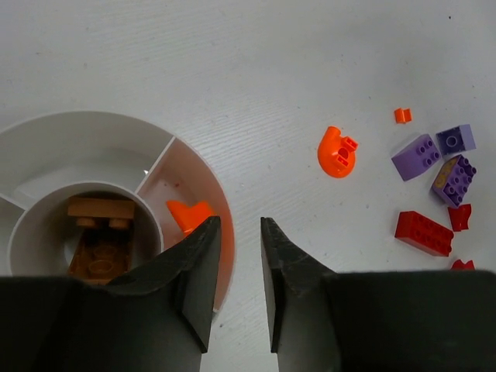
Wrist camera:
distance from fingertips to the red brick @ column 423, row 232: 26.9 cm
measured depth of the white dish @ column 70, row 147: 17.3 cm
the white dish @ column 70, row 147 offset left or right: Left: 9.7 cm
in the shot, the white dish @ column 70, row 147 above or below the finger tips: Above
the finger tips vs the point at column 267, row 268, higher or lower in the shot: Higher
